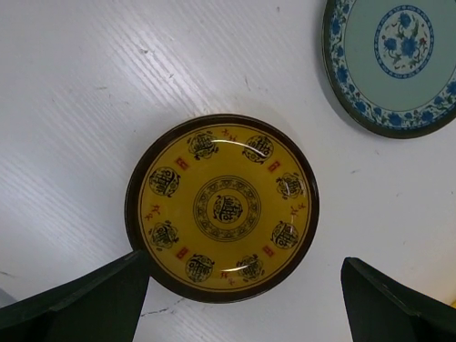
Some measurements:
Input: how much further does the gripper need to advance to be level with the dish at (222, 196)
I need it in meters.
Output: 0.115 meters
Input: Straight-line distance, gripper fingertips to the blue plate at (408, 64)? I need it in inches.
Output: 9.4 inches
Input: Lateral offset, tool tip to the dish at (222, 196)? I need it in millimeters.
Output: left: 23 millimeters
